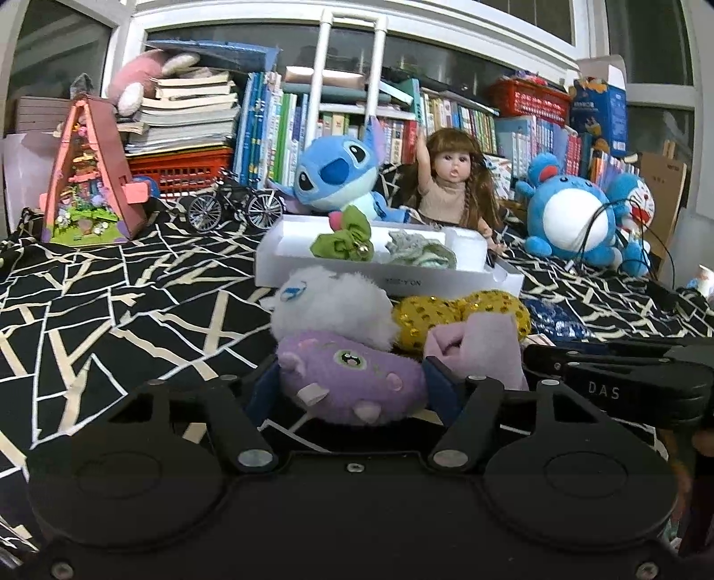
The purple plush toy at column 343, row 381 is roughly 3.7 cm across.
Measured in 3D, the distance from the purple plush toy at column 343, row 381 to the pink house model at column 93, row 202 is 50.6 cm.
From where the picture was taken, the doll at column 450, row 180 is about 56.0 cm away.
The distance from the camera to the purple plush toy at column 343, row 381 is 13.3 cm.
